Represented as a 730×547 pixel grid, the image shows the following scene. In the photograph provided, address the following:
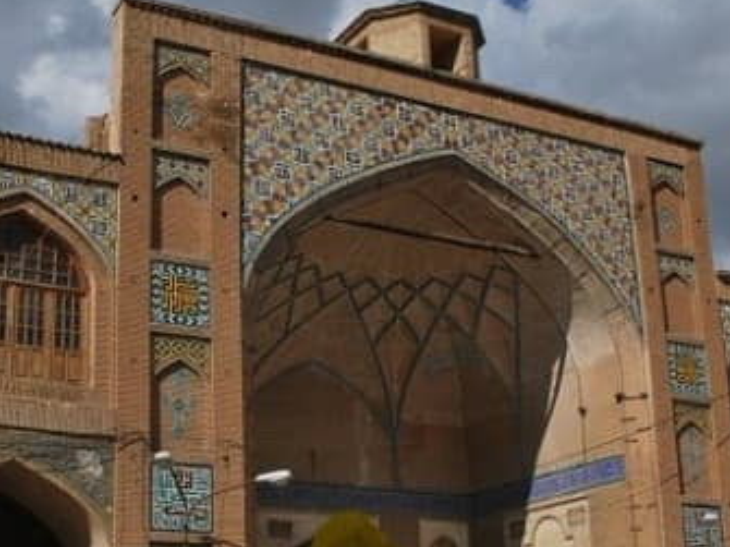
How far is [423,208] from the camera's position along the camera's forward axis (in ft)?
52.0

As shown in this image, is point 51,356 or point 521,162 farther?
point 521,162

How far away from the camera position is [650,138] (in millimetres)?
16952

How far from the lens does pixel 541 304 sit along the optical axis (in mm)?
16545

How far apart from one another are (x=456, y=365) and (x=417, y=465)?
1458 mm

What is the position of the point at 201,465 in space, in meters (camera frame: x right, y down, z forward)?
(-1.48, 1.73, 12.29)

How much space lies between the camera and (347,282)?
690 inches

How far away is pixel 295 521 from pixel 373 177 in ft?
15.0

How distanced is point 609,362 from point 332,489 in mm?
3749

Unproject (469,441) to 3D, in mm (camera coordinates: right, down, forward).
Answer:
(1393, 2237, 18246)

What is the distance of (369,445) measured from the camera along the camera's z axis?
1757 cm

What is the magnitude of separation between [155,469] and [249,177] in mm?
3158

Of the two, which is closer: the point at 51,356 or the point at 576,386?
the point at 51,356

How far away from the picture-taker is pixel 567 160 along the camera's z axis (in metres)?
16.0

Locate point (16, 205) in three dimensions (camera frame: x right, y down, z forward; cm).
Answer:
(-313, -61, 1219)

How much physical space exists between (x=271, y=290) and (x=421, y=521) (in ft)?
11.7

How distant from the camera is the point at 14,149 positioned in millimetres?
12301

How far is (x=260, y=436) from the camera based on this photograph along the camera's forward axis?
55.9ft

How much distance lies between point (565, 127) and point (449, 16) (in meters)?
2.22

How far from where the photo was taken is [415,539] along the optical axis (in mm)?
17224

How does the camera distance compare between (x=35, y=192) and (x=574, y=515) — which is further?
(x=574, y=515)
